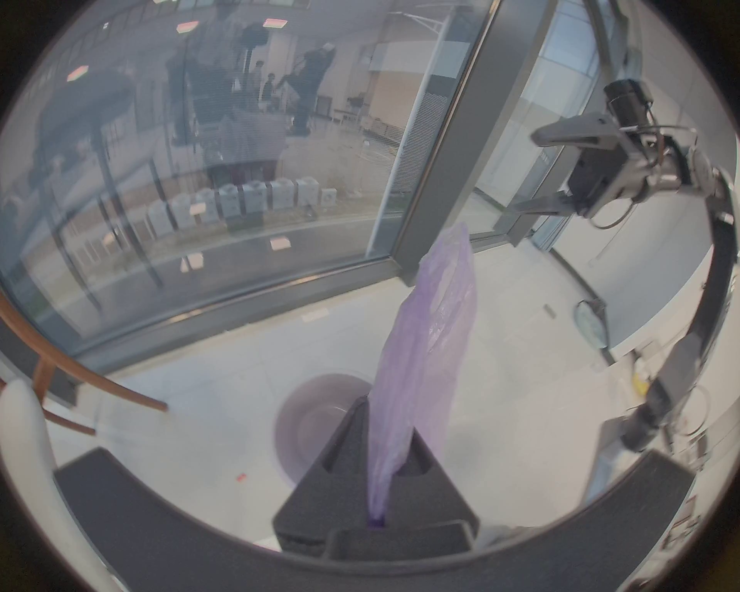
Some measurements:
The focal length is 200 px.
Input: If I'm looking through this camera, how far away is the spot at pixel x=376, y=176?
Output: About 54.2 cm
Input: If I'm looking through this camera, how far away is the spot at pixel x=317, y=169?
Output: About 43.6 cm
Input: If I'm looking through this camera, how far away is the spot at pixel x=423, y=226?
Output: About 69.5 cm
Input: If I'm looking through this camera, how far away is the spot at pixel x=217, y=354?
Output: About 49.2 cm
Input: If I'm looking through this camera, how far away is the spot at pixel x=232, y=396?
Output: About 44.1 cm
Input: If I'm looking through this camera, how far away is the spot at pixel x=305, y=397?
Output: About 34.7 cm
